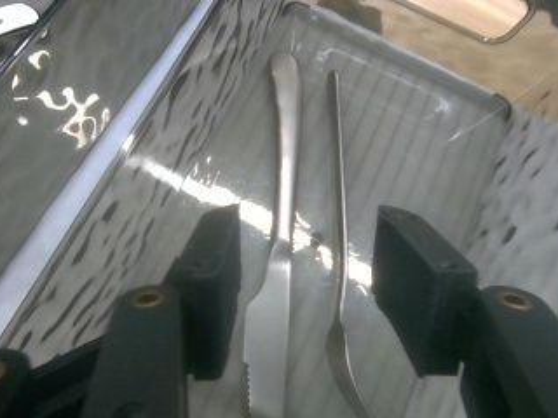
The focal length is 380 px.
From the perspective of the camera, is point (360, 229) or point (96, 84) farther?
point (360, 229)

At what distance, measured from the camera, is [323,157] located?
0.208 metres

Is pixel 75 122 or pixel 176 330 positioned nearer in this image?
pixel 176 330

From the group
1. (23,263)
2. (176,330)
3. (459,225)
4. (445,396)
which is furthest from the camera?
(459,225)

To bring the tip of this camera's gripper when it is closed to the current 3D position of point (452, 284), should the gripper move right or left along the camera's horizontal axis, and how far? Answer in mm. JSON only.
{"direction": "right", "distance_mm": 25}

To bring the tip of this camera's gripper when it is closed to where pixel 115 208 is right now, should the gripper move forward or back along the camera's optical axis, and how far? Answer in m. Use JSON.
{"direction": "forward", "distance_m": 0.020}

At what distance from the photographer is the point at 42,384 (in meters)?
0.058

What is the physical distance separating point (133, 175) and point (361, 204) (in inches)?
4.74

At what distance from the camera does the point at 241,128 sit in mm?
207

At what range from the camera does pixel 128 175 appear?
5.10 inches

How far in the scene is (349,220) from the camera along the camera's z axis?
203 millimetres

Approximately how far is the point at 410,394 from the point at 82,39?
0.708 feet

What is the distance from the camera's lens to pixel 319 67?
22.0cm

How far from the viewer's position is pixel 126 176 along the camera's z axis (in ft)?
0.423

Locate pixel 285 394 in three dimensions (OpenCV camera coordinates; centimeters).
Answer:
(0.3, 8.8, 18.0)

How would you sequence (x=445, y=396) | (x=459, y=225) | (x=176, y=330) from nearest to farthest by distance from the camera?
1. (x=176, y=330)
2. (x=445, y=396)
3. (x=459, y=225)

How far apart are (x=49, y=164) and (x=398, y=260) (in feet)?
0.521

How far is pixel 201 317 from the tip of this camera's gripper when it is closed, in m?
0.049

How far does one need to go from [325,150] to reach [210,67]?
80 mm

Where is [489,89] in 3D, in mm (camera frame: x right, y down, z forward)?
(124, -70, 224)

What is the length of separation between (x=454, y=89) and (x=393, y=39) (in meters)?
0.047

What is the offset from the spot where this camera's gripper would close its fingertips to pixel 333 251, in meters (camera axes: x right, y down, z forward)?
(0.021, 0.016, 0.085)

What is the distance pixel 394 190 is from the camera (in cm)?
20.9

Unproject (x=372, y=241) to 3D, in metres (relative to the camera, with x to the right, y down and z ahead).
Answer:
(0.049, 0.017, 0.202)

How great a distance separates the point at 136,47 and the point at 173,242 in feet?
0.322

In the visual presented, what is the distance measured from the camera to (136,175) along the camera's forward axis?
13.7 cm

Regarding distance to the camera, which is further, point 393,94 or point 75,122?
point 393,94
